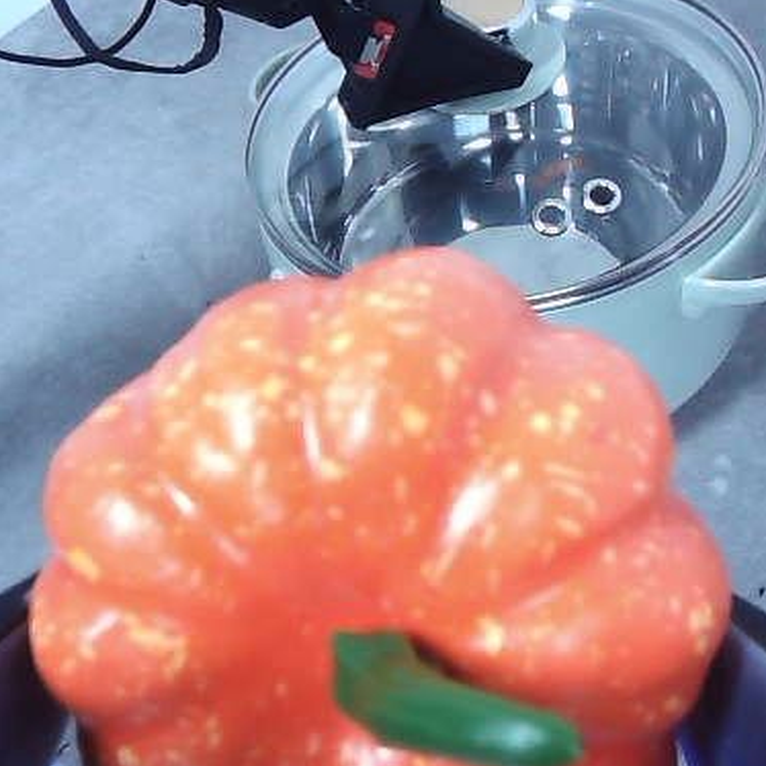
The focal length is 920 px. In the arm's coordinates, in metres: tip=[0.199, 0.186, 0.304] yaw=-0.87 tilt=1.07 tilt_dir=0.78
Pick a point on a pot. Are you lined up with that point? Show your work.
Pot: at (611, 189)
Spot straight below the gripper: (369, 580)
Offset right in the picture ≈ 0.103 m
Offset up in the picture ≈ 0.355 m
Picture right, in the arm's axes = (cos(yaw), sin(yaw)) = (cos(-0.87), sin(-0.87)) = (0.645, -0.764)
Picture up, in the arm's axes = (-sin(yaw), cos(yaw)) = (0.764, 0.645)
Move = offset right · picture right + offset up · picture up = 0.103 · (0.645, -0.764) + 0.355 · (0.764, 0.645) = (0.338, 0.150) m
New position = tip + move = (0.199, 0.186) + (0.338, 0.150) = (0.537, 0.336) m
Distance to move = √(0.338² + 0.150²) = 0.370 m
Lined up (within 0.02 m)? 0.370 ≥ 0.02, so no
